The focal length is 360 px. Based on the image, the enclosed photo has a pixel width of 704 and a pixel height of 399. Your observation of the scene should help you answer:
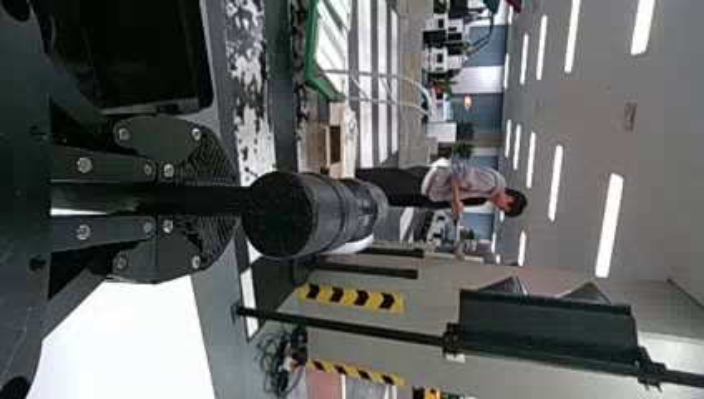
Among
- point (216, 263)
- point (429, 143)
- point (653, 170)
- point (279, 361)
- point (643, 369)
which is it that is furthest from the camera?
point (429, 143)

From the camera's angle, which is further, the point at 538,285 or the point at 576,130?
the point at 576,130

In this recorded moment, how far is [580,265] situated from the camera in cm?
464.6

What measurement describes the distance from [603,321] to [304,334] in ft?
6.363

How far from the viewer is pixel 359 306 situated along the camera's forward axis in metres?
2.610

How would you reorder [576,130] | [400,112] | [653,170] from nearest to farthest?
[653,170] < [576,130] < [400,112]

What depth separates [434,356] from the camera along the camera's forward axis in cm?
252.2

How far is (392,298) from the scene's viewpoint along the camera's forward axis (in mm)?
2563

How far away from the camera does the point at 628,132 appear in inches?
138.66

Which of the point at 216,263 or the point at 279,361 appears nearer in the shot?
the point at 216,263

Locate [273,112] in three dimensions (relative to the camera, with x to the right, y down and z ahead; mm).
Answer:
(-496, -537, 2258)

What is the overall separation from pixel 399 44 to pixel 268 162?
4.878 m

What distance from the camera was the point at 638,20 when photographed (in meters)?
3.405

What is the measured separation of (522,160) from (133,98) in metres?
9.984

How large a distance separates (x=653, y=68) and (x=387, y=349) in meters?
3.311

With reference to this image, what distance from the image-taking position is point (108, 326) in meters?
0.432

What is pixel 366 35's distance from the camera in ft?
13.599

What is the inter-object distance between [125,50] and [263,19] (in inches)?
76.79

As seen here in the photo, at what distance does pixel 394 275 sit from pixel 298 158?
1078 mm

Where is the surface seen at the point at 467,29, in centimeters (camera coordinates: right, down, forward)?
(320.3, -469.8, 996.2)

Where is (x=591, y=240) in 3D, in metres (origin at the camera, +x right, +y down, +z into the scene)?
(2.872, 0.508, 4.280)

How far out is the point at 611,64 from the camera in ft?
13.156

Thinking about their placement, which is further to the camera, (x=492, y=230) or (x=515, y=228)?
(x=492, y=230)
